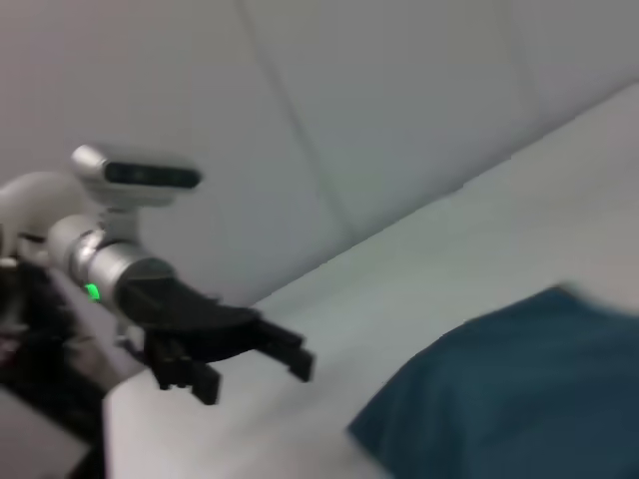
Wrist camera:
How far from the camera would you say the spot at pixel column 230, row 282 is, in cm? It's roughly 90.7 centimeters from the lens.
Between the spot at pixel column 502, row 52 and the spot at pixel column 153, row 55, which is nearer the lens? The spot at pixel column 153, row 55 is the nearer one.
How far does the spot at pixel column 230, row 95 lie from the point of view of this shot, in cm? Close to 86.0 centimeters.
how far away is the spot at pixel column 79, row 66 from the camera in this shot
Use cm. 79.8 centimeters from the camera.
